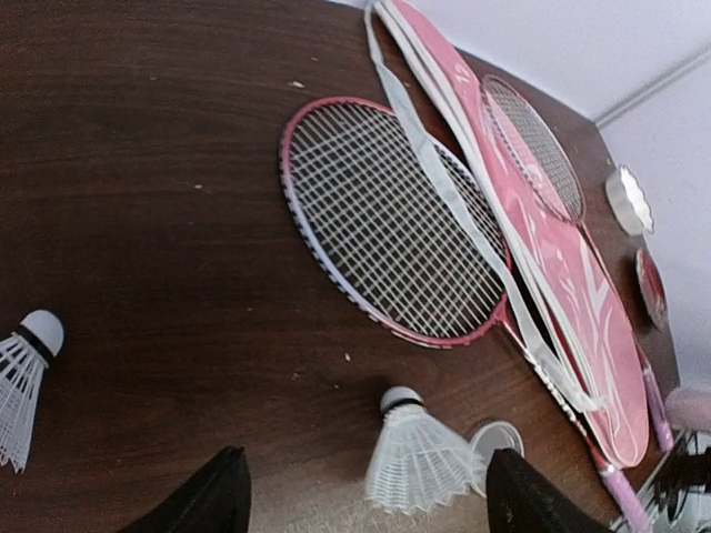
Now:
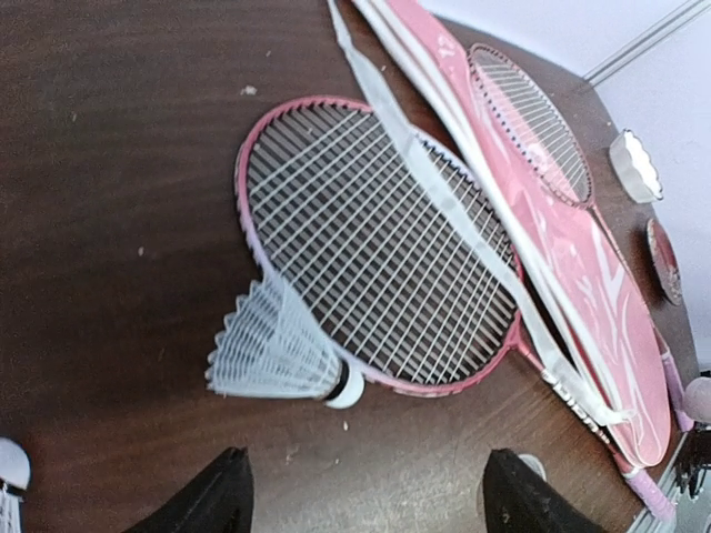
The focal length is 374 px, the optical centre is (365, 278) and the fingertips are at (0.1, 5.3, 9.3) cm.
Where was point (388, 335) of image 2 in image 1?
[391, 287]
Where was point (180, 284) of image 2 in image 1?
[226, 216]
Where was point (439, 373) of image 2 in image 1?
[432, 328]
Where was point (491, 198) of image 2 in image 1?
[489, 199]
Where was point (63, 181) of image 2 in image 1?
[140, 124]
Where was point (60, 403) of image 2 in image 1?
[106, 294]
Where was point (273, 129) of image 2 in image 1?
[314, 116]
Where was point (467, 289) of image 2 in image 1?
[461, 266]
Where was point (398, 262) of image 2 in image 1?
[405, 232]
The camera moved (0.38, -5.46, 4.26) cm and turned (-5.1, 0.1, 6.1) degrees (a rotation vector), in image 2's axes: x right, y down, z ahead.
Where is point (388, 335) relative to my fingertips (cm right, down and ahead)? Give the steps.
Same point in image 1: (391, 287)
Lens distortion: small
Corrected for the turn = (391, 287) rotated by (5.1, -0.1, -6.1) degrees = (389, 251)
Shift in y = 251 - 335 = -84 px
Pixels from centre = 251 - 278 = -27 px
Depth = (focal length × move down - pixels from centre × move ahead) / shift = (374 × (-5.46) - (-27) × 4.26) / (-84) = (-2042.04 - (-115.02)) / (-84) = -1927.02 / (-84) = 22.9 cm
Right of the camera = (x - centre x) × depth / focal length = (388 - 365) × 22.9 / 374 = 1.4 cm
Down from the camera = (y - centre y) × depth / focal length = (335 - 278) × 22.9 / 374 = 3.5 cm
Offset = (right, down, depth) - fingertips = (1.4, 3.5, 22.9) - (0.1, 5.3, 9.3) = (1.3, -1.8, 13.6) cm
If I closed now, would that point be between the fingertips? no
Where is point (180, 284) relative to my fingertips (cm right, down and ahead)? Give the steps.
Same point in image 1: (226, 216)
Lens distortion: significant, but it mostly cancels in the depth
Corrected for the turn = (226, 216) rotated by (5.1, -0.1, -6.1) degrees = (215, 197)
Shift in y = 197 - 284 = -87 px
Pixels from centre = 197 - 278 = -81 px
Depth = (focal length × move down - pixels from centre × move ahead) / shift = (374 × (-5.46) - (-81) × 4.26) / (-87) = (-2042.04 - (-345.06)) / (-87) = -1696.98 / (-87) = 19.5 cm
Right of the camera ≈ -10.5 cm
Down from the camera ≈ 0.4 cm
Offset = (right, down, depth) - fingertips = (-10.5, 0.4, 19.5) - (0.1, 5.3, 9.3) = (-10.6, -4.9, 10.2) cm
If I closed now, would that point be between the fingertips? no
